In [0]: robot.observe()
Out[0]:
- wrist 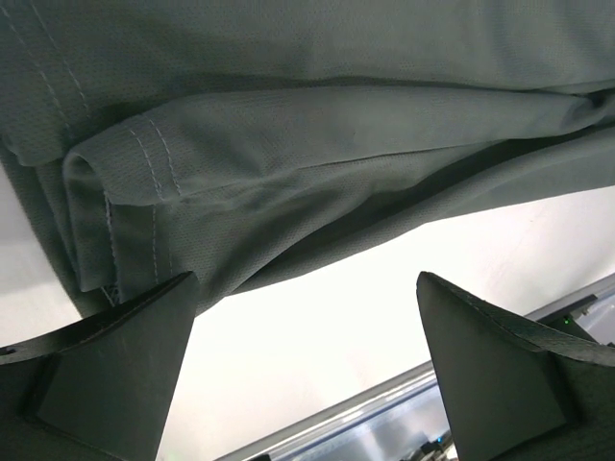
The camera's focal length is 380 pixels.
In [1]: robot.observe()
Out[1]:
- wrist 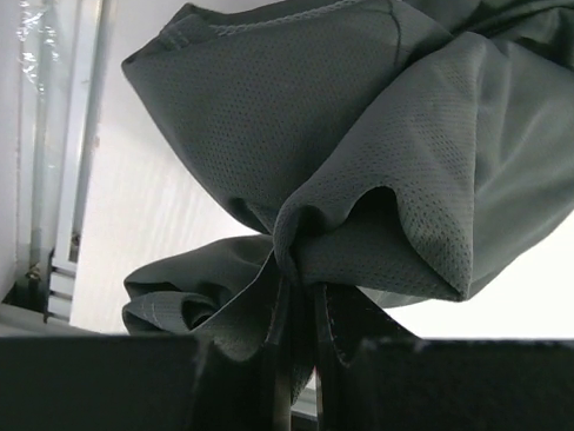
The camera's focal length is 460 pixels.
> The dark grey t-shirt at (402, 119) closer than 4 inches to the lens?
no
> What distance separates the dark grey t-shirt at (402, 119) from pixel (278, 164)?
approx. 1.7 inches
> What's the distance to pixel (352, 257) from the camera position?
approx. 4.4 inches
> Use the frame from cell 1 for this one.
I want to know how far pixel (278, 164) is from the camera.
approx. 5.8 inches
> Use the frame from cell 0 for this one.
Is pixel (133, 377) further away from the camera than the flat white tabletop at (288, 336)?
no
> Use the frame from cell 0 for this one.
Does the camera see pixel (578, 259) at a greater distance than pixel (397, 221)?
yes
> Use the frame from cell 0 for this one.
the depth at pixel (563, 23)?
approx. 6.9 inches
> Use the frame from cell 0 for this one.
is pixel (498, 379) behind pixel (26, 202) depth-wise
no
